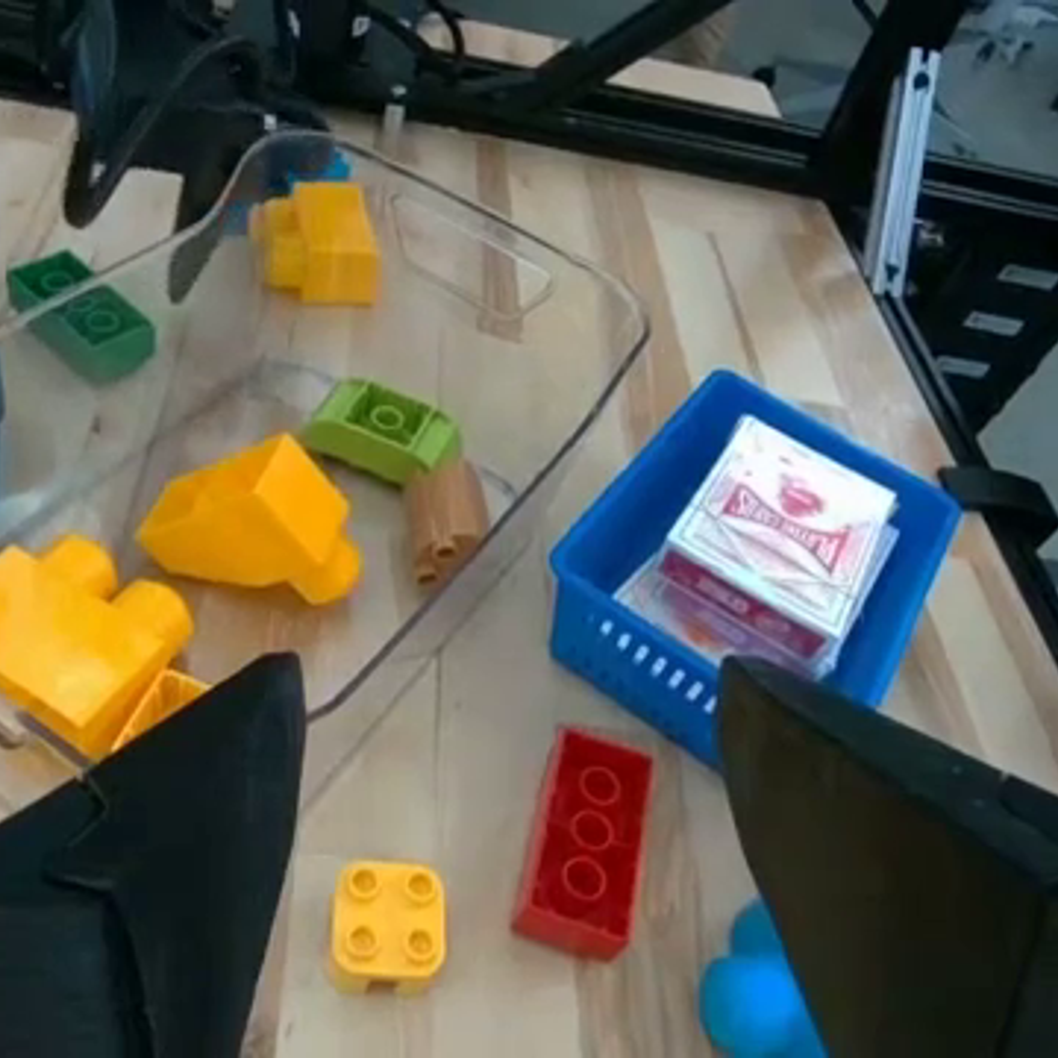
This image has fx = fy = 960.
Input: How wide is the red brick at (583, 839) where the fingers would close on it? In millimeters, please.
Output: About 35 mm
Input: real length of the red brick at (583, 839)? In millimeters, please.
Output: About 68 mm
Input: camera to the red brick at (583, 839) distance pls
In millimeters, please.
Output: About 305 mm
